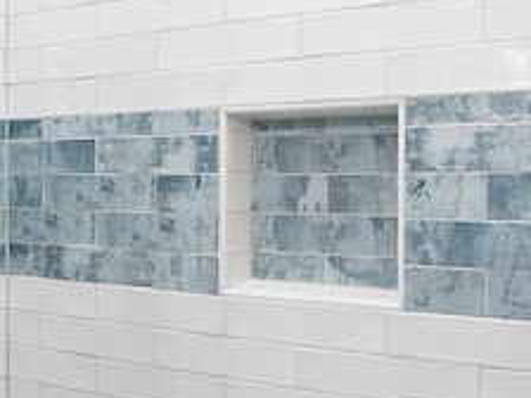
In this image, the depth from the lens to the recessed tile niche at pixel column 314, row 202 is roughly 1.37 m.
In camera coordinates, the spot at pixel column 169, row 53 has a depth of 1.39 m.
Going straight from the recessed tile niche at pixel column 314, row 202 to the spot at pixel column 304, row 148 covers 0.09 m.
